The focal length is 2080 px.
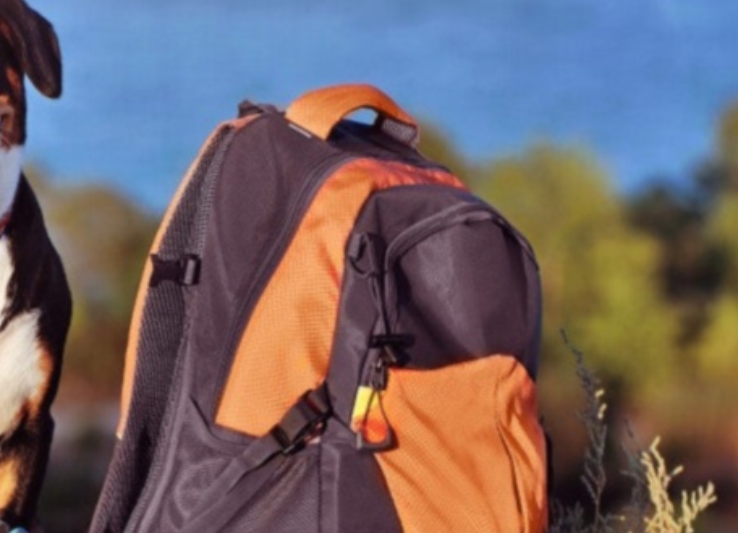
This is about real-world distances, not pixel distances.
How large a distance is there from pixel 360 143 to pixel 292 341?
1.55ft

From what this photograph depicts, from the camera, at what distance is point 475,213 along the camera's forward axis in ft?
11.6

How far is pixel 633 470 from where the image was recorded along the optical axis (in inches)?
163

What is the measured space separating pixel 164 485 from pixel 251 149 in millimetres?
600

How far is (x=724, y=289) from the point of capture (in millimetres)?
10312

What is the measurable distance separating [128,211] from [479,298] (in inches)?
235

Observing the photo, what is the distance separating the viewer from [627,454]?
13.9ft

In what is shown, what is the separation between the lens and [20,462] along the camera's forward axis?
3703 mm

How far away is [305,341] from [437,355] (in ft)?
0.75

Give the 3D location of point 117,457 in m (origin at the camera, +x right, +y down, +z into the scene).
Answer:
(-0.44, 0.33, 3.59)

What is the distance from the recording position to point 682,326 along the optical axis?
1010 cm

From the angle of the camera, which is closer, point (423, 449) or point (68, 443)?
point (423, 449)

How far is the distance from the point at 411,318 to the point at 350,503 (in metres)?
0.33

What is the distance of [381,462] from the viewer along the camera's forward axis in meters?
3.46

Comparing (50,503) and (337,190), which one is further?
(50,503)

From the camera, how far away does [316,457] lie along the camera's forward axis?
345cm

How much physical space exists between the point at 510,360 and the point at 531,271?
0.17 m

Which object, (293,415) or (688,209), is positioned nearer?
(293,415)

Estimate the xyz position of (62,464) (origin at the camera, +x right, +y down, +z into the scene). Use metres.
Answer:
(-1.28, 0.82, 8.63)

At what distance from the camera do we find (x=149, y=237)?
359 inches

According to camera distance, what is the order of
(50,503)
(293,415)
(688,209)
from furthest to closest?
(688,209) > (50,503) > (293,415)

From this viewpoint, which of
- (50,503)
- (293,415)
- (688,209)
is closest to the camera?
(293,415)

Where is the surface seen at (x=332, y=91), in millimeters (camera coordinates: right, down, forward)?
(-65, -311, 3720)
